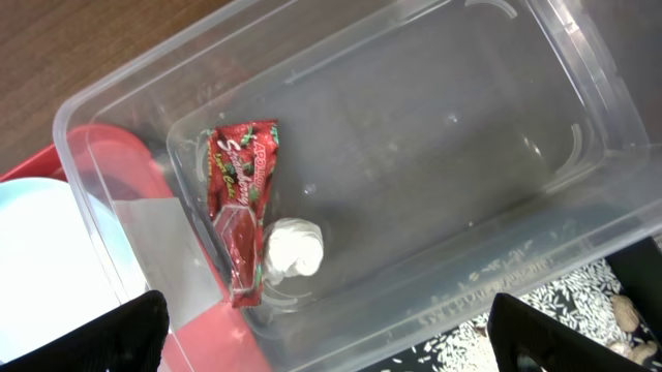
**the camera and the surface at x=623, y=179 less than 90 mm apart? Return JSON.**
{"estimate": false}

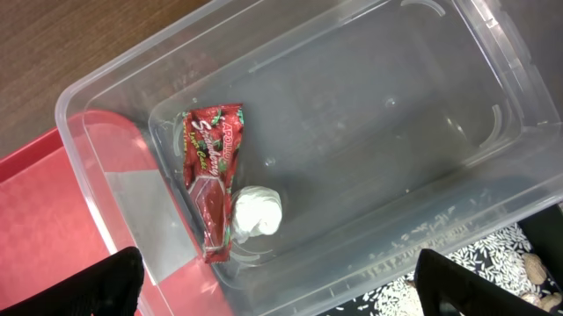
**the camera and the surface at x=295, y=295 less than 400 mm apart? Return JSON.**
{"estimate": true}

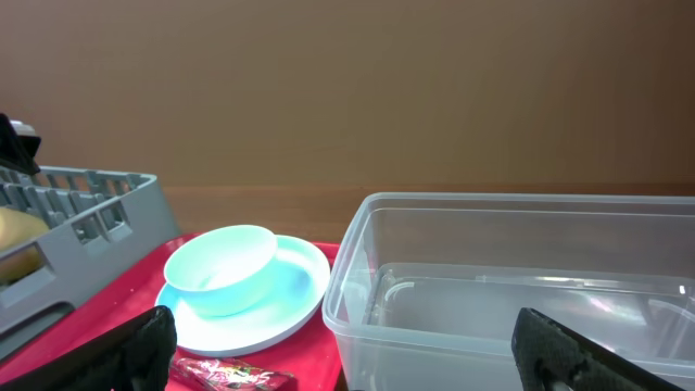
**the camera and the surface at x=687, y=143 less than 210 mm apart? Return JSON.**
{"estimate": false}

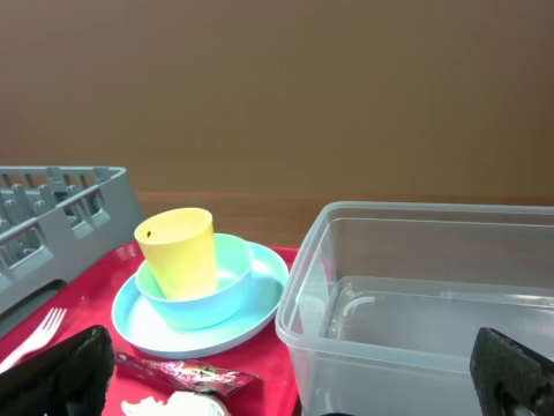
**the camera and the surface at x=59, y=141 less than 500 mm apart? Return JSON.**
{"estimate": false}

